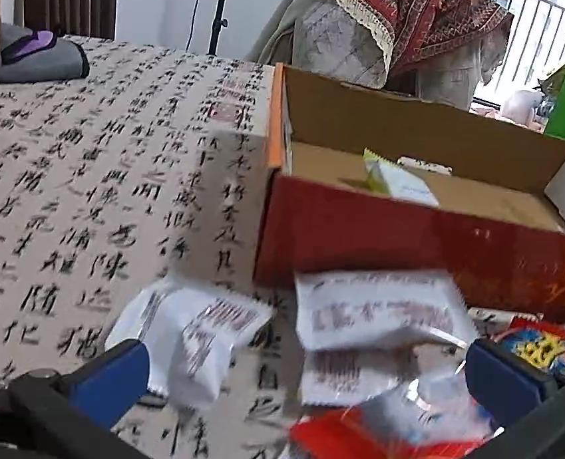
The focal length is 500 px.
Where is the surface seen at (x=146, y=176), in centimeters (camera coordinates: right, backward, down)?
(-9.9, -35.1, -3.8)

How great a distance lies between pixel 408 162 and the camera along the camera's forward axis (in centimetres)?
46.9

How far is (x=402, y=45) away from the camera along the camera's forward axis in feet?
3.568

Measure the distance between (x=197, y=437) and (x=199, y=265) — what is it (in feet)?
0.373

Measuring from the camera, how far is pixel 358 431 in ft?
0.557

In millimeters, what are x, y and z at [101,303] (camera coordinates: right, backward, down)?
(-90, -235, 37)

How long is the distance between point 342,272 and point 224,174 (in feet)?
0.497

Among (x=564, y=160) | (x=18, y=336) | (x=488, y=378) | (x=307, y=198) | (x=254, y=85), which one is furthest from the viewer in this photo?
(x=254, y=85)

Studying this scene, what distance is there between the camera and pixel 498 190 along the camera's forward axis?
0.470 metres

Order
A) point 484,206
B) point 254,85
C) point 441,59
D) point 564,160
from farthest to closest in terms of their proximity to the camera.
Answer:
point 441,59 > point 254,85 > point 564,160 > point 484,206

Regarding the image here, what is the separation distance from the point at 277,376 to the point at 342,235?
0.079 m

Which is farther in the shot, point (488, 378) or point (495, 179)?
point (495, 179)

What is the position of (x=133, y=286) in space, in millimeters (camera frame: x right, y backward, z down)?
(-78, -251, 30)

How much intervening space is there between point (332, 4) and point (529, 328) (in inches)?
41.29

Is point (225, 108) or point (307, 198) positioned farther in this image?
point (225, 108)

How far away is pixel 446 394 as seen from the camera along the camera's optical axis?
166 millimetres

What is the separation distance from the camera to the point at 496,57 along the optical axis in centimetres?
122.6

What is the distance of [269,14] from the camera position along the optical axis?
66.99 inches

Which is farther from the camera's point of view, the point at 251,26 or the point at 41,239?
the point at 251,26

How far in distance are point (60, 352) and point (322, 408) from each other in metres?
0.119

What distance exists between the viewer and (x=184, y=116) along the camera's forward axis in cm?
46.2

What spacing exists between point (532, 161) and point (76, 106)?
45.7 centimetres

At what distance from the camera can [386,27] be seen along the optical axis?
3.494 feet
